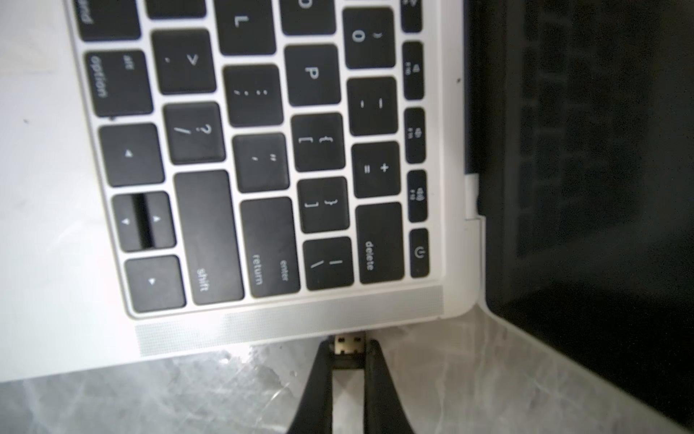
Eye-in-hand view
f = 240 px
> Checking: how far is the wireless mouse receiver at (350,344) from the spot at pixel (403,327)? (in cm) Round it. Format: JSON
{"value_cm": 2}
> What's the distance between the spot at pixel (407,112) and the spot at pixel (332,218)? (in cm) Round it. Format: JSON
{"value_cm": 4}
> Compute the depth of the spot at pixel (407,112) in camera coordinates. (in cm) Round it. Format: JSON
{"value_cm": 7}
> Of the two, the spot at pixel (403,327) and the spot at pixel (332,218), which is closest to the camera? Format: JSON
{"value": "spot at pixel (332,218)"}
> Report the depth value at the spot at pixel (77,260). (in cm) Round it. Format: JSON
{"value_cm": 7}
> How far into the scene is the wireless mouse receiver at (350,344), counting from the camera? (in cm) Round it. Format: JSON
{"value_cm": 9}
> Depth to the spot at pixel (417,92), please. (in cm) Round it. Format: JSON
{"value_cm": 7}
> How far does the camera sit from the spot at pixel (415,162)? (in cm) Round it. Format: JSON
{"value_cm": 8}
